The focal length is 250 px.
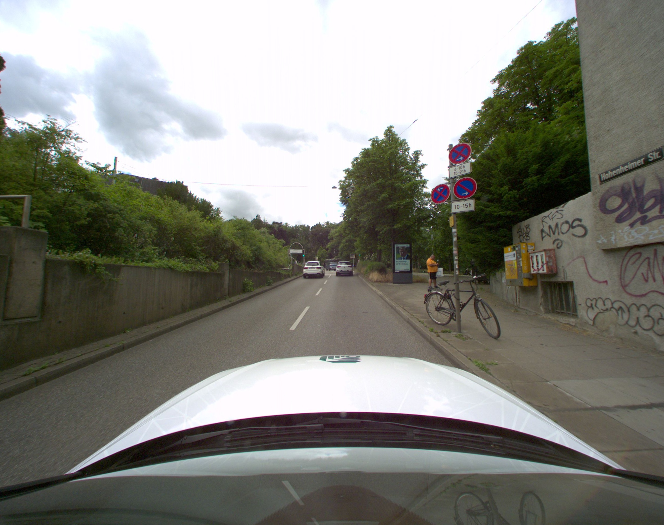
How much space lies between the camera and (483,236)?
8152 millimetres

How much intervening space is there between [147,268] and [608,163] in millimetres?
8974

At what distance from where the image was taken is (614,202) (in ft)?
12.5

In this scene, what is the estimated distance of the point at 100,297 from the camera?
4601 millimetres

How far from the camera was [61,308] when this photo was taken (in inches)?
154

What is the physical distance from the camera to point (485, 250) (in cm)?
779

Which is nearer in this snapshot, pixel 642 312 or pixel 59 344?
pixel 642 312

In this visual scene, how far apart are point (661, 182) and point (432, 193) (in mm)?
3044

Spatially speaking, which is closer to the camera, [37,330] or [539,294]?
[37,330]

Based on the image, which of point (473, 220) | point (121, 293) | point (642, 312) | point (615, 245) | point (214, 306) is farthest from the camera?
point (473, 220)

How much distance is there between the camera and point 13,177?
13.7 feet

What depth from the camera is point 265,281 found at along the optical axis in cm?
1496

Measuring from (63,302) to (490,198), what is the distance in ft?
30.0

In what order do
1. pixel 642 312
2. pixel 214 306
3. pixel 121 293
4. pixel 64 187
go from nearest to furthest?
1. pixel 642 312
2. pixel 121 293
3. pixel 64 187
4. pixel 214 306

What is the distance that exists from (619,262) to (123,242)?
438 inches

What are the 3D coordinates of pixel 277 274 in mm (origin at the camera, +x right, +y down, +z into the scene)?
(-4251, 923, 17840)

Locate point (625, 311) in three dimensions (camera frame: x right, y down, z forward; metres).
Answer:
(4.34, 0.75, 3.73)

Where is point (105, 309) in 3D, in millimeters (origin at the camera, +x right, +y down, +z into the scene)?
(-4385, 910, 4719)

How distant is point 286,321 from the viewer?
6.67m

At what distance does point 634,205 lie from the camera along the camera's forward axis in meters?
3.56

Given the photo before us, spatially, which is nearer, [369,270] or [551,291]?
[551,291]

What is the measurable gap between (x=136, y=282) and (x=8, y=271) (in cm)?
210

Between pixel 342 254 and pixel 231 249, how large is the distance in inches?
1937
